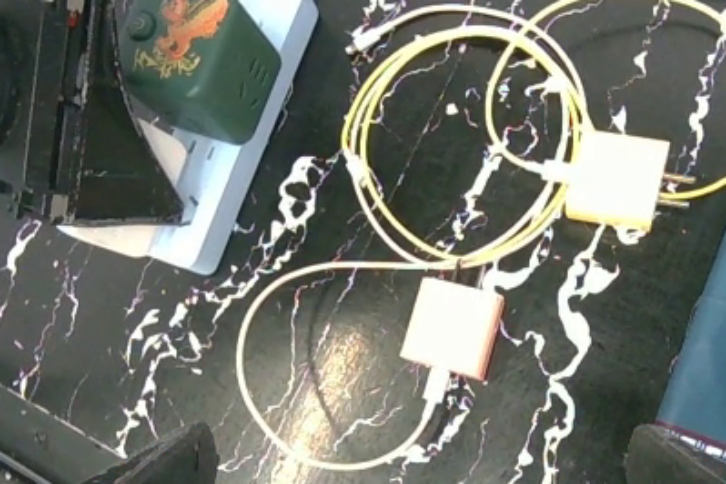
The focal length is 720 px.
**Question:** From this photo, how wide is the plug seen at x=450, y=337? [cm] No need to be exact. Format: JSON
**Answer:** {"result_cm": 4}

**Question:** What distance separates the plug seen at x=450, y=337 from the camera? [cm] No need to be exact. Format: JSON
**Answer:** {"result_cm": 35}

